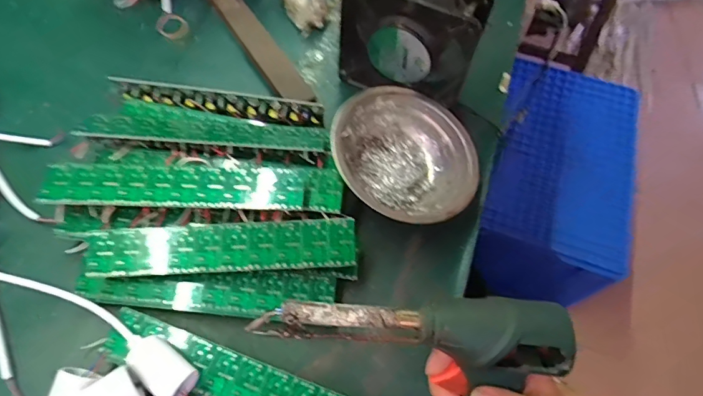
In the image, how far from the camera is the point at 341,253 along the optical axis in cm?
33.9

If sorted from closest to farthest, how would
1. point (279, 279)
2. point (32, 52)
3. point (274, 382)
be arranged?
point (274, 382), point (279, 279), point (32, 52)

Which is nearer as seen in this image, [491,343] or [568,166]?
[491,343]

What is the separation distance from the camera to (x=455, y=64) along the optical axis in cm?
42.0

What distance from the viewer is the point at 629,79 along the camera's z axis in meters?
1.592

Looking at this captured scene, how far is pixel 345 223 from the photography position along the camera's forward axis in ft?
1.127

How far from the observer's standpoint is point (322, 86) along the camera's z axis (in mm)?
470

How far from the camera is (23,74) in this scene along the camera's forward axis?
45.0cm

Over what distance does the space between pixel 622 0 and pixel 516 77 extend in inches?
31.09

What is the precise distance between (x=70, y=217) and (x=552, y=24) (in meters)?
0.658

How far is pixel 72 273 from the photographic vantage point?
0.343m

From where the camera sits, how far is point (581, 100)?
108.7 cm

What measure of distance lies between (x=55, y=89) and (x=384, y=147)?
0.347 metres

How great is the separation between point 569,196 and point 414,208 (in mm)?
712

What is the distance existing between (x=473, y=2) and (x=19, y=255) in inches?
16.93

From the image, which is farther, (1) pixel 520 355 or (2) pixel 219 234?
(2) pixel 219 234

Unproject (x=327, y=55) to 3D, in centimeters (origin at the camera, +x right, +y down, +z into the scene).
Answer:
(-2.7, -15.4, 48.0)

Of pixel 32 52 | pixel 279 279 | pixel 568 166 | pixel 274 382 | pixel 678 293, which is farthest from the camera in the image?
pixel 678 293

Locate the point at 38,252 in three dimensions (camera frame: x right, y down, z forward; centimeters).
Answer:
(-26.4, 4.6, 35.5)

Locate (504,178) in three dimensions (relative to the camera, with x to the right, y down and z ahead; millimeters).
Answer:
(330, -42, 986)

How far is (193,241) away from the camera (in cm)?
33.1

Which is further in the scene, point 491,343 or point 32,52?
point 32,52

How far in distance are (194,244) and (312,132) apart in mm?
137
